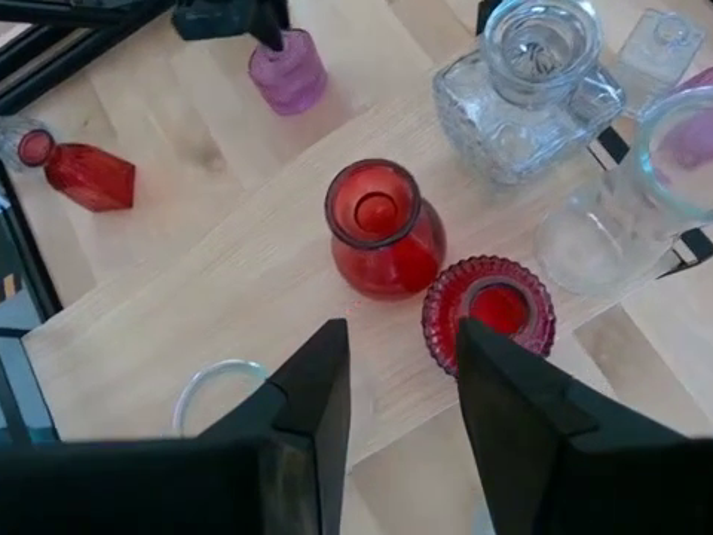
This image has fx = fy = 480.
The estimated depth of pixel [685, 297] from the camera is 41.5 cm.
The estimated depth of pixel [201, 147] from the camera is 52.1 cm.
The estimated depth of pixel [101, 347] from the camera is 33.9 cm.
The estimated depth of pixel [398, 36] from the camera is 51.0 cm.
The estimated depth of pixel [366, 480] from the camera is 43.2 cm.
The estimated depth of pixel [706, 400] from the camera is 39.8 cm.
